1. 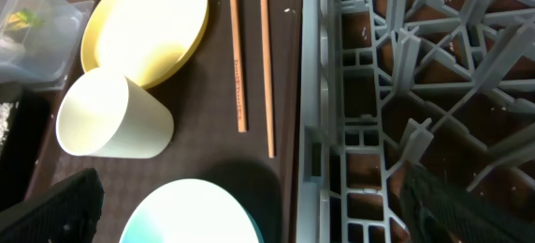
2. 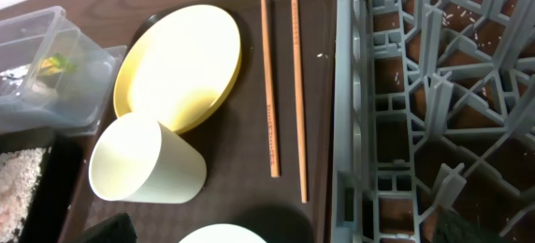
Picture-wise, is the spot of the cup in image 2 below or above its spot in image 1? Below
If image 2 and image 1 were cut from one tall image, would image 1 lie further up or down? Down
